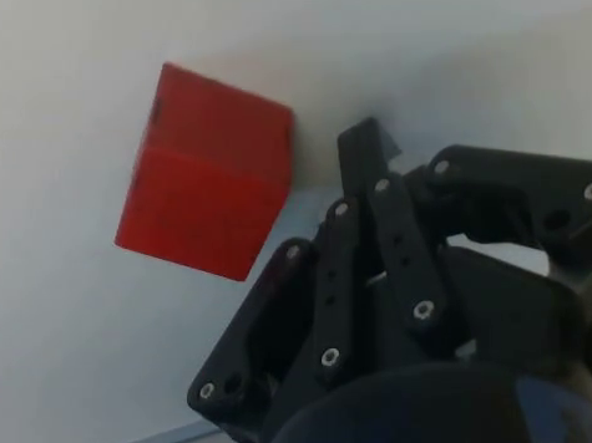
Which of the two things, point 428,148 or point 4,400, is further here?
point 4,400

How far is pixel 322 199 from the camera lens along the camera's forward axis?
321 mm

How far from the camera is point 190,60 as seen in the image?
0.276 m

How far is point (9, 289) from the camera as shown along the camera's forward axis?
1.199ft

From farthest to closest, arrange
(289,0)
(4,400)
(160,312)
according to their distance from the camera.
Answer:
(4,400) > (160,312) > (289,0)

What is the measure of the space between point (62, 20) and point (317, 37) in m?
0.088

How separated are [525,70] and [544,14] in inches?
0.85

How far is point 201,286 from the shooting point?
36.0 centimetres

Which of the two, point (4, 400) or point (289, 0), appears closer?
point (289, 0)

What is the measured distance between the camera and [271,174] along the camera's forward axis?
241 mm

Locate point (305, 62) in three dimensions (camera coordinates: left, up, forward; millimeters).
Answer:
(-4, 57, 276)

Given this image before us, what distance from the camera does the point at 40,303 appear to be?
0.371 meters

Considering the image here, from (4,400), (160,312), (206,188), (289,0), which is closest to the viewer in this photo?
(206,188)

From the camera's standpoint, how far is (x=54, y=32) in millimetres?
270

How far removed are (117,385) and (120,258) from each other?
10.5 cm

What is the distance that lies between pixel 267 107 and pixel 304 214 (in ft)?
0.206

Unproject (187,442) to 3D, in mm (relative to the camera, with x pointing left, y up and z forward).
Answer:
(66, -135, 457)

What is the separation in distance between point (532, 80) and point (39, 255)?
0.738 ft

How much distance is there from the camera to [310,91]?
28.4cm

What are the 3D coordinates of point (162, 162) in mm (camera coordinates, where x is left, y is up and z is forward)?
(41, 18, 232)

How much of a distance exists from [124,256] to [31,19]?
0.389 ft

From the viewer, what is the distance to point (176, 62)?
277 millimetres

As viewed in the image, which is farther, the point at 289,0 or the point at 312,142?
the point at 312,142
